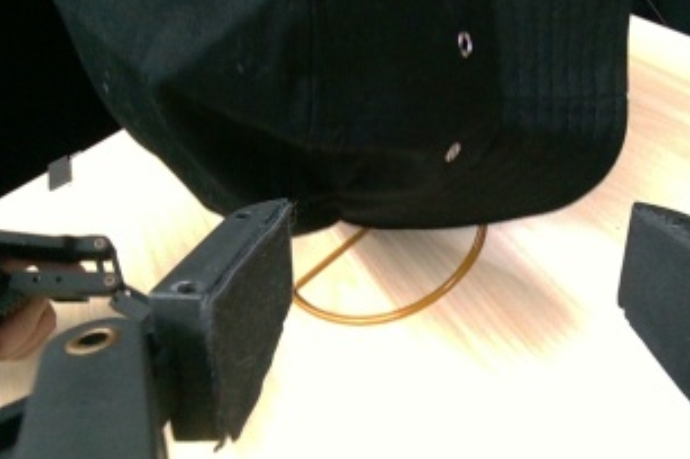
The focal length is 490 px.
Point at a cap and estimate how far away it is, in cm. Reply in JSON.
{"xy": [349, 59], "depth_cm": 15.4}
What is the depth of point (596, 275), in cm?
29.5
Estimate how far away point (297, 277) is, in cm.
34.7
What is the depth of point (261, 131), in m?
0.16
